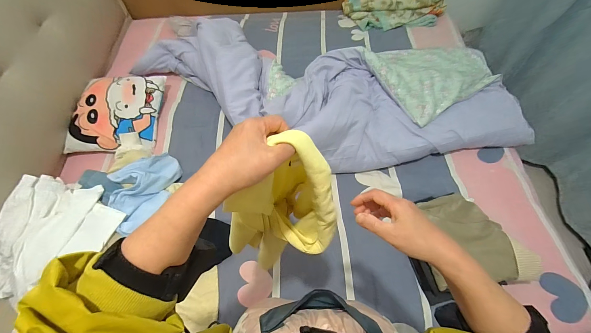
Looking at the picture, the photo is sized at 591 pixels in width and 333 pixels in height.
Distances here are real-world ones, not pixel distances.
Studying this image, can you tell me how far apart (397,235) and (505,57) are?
177.5 centimetres

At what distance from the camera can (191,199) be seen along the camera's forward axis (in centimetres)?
23.4

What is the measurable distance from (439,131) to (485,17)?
1114 mm

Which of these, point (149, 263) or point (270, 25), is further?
point (270, 25)

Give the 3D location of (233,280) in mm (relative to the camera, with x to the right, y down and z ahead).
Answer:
(-210, 387, 858)

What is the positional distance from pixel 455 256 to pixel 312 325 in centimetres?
24.5

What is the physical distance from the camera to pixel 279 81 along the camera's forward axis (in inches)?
41.44

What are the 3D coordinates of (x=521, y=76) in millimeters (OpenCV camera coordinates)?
(1259, -502, 1405)

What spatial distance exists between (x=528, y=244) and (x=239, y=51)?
4.193 ft

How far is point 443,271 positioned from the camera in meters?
0.293

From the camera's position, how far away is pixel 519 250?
0.721 m

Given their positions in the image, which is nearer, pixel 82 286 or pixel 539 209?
pixel 82 286

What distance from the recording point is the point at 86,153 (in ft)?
3.620

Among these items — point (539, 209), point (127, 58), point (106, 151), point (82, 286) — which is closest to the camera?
point (82, 286)

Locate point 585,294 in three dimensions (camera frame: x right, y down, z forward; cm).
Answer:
(87.4, 38.5, 76.1)

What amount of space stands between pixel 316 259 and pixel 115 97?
1087 mm

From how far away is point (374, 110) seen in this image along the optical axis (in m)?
1.012

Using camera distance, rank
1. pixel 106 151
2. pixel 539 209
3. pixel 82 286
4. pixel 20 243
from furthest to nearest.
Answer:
pixel 106 151, pixel 539 209, pixel 20 243, pixel 82 286

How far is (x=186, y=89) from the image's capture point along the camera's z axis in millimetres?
1275

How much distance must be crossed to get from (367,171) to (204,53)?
0.875 metres

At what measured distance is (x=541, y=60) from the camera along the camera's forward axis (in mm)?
1293

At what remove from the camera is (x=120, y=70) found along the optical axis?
1.362 metres

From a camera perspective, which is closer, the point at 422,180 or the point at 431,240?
the point at 431,240
